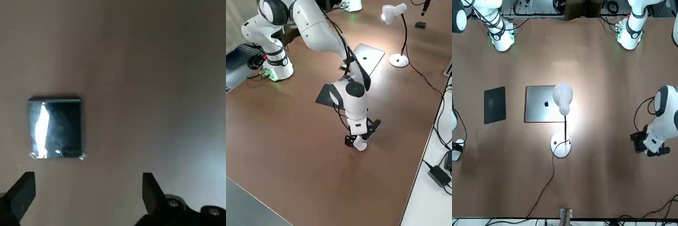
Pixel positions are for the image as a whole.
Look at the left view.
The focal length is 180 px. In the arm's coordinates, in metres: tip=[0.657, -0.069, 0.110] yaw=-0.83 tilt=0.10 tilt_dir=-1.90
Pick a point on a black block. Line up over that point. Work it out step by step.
Black block: at (55, 128)
Spot straight below the gripper: (91, 135)
Gap right in the image ≈ -0.049 m
Gap up in the image ≈ 0.013 m
Image right, in the arm's axes = (cos(yaw), sin(yaw)) = (cos(-0.83), sin(-0.83)) = (0.675, -0.738)
Image up, in the arm's axes = (-sin(yaw), cos(yaw)) = (0.738, 0.675)
Move = gap right * image right + gap up * image up = -0.049 * (0.675, -0.738) + 0.013 * (0.738, 0.675) = (-0.023, 0.045) m
Goal = tip + move = (0.657, -0.069) + (-0.023, 0.045) = (0.634, -0.024) m
Distance to move = sqrt((-0.023)^2 + 0.045^2) = 0.051 m
Already lined up (within 0.02 m)? 0.051 >= 0.02, so no
